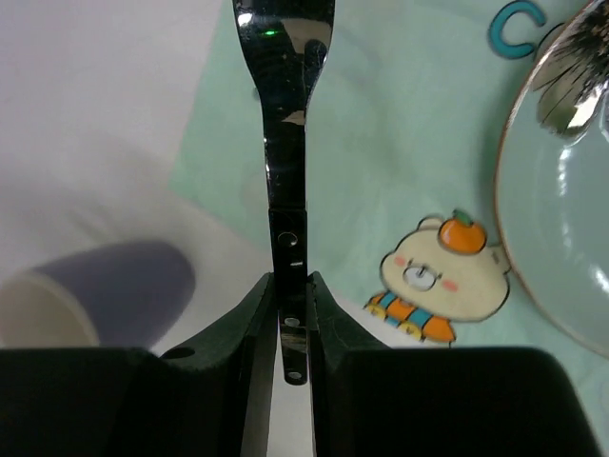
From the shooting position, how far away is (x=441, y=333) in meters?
0.234

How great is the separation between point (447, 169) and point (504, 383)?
0.629ft

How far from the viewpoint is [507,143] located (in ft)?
0.620

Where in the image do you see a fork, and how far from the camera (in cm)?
[285, 143], 10.6 cm

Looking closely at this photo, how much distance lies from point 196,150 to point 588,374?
0.277 meters

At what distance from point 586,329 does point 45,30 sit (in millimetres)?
406

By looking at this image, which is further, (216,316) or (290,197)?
(216,316)

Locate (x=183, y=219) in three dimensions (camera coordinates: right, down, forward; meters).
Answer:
(-0.091, -0.009, 0.277)

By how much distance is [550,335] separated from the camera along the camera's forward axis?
8.35 inches

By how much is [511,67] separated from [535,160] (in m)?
0.048

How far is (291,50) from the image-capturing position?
0.094 meters

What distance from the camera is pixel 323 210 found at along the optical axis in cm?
23.8

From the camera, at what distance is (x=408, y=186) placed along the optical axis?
217 mm

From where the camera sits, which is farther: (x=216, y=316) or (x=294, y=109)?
(x=216, y=316)

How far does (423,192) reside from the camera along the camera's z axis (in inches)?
8.44

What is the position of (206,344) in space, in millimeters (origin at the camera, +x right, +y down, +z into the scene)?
(-21, 24, 80)

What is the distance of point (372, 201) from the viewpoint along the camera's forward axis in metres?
0.226
